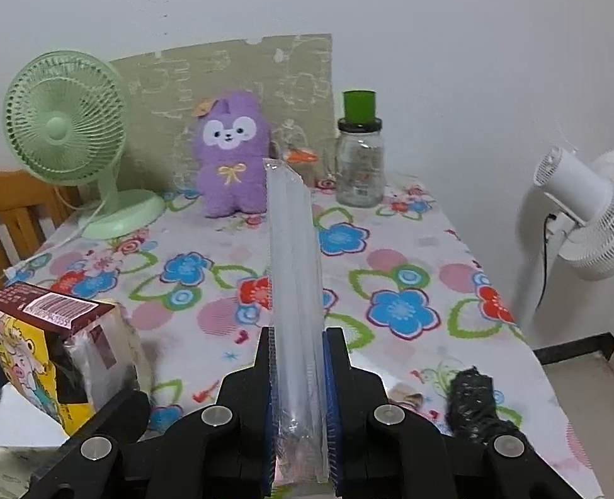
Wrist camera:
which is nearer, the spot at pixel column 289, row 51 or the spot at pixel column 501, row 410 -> spot at pixel column 501, row 410
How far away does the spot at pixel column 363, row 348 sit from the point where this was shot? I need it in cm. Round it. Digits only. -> 37
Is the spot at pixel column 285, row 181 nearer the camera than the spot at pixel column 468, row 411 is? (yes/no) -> Yes.
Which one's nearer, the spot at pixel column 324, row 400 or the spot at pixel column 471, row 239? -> spot at pixel column 324, row 400
